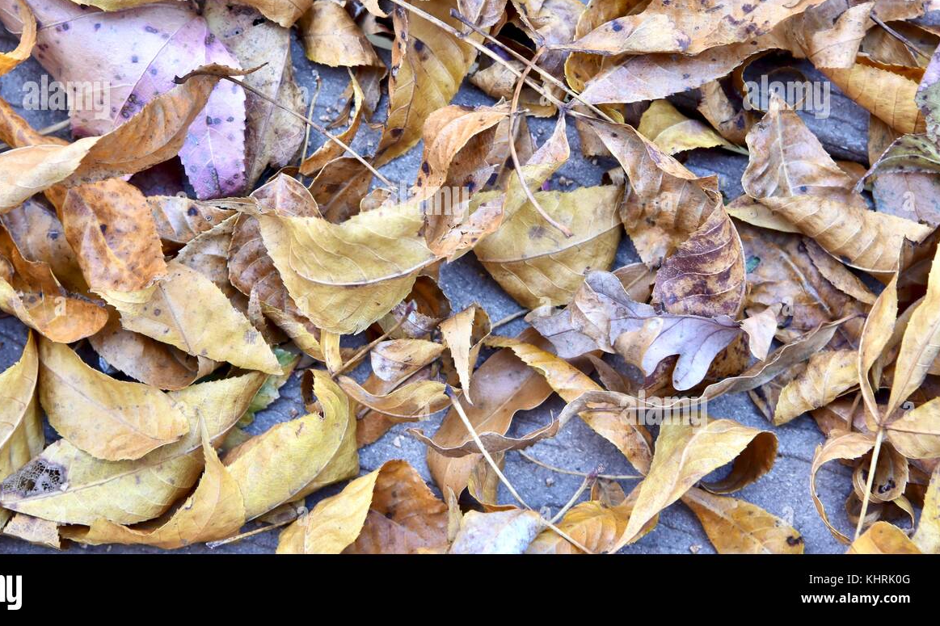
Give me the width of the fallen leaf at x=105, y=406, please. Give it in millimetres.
About 31 mm.
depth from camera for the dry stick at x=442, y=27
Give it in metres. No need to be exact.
About 0.60 m.
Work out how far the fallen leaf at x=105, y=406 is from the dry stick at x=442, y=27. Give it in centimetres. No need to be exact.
About 21 cm.
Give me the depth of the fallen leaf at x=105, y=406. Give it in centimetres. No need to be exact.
About 58 cm.
